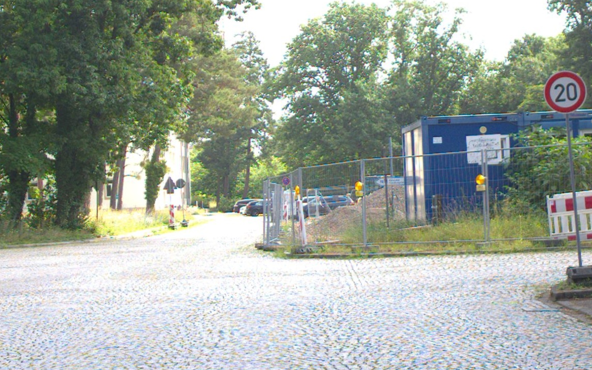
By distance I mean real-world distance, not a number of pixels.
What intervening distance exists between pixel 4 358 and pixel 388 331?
449cm

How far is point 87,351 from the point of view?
55.7ft

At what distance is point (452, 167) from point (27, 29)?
108 ft

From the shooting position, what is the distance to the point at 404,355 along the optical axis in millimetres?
16324

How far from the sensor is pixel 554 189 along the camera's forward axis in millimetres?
40230

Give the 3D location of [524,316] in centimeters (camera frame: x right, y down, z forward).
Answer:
(279, 160, 2158)

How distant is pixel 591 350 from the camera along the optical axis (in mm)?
16834

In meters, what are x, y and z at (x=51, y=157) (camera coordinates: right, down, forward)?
(-10.06, -1.13, 72.64)

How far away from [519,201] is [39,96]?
4099 centimetres

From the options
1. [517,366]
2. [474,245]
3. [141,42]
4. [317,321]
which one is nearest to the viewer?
[517,366]

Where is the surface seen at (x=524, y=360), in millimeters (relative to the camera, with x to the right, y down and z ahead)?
(2042, 1560, 15769)

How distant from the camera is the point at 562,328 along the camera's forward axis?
19.7 m

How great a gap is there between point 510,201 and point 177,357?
85.2 ft

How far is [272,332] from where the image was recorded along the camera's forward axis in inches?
741

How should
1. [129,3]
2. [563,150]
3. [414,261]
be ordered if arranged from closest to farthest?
[414,261] < [563,150] < [129,3]

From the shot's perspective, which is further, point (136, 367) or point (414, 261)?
point (414, 261)

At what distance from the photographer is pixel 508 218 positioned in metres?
39.7

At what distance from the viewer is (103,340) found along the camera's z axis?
1831cm

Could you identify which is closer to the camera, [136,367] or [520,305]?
[136,367]

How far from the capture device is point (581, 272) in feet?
96.0

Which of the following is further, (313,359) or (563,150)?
(563,150)

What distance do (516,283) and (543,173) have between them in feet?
45.5

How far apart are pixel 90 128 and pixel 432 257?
41724mm
